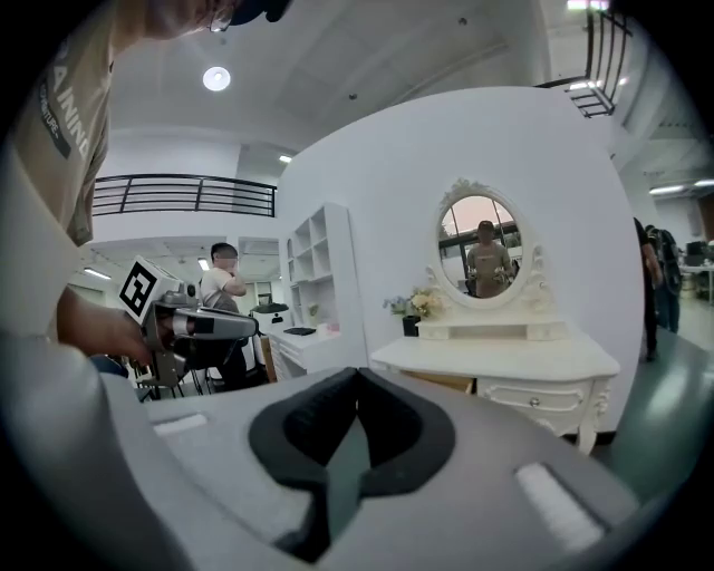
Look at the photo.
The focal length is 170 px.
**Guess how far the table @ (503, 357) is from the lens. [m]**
0.50

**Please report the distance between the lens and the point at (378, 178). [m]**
1.26

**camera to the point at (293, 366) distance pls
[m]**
1.42

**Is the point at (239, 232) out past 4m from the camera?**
no

